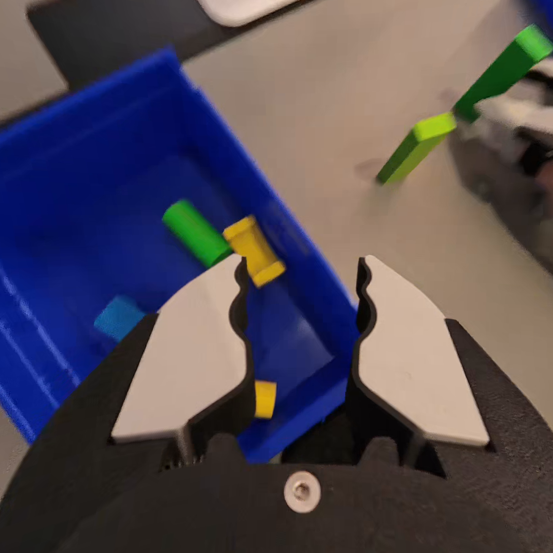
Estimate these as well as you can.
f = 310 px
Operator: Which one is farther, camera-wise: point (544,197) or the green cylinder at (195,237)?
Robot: Point (544,197) is deeper.
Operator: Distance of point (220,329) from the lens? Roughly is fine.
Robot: It's 0.09 metres away.
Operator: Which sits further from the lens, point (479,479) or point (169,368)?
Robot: I'd go with point (169,368).
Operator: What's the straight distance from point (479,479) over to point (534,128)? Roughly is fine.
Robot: My estimate is 0.31 metres.
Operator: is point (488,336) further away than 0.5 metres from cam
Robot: No
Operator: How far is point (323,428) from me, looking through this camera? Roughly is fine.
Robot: Depth: 0.28 metres.
